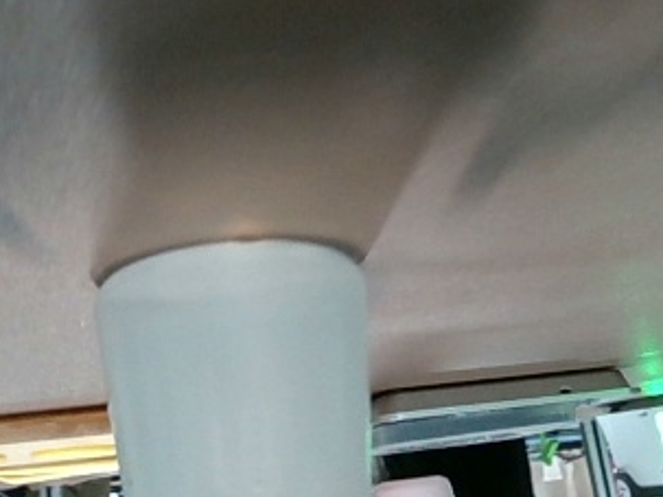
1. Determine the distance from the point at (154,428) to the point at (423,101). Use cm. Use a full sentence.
As the crow flies, the point at (154,428) to the point at (423,101) is 10.7 cm.
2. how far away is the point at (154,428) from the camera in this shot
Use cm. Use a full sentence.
The estimated depth of the point at (154,428) from the camera is 19.7 cm.
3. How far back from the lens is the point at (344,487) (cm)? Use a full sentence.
The camera sees the point at (344,487) at a depth of 19.5 cm.
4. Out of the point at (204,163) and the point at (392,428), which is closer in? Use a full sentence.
Of the two, the point at (204,163) and the point at (392,428), the one nearest the camera is the point at (204,163).
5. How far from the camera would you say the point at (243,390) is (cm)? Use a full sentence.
The z-distance from the camera to the point at (243,390) is 19.1 cm.
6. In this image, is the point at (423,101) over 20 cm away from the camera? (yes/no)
No
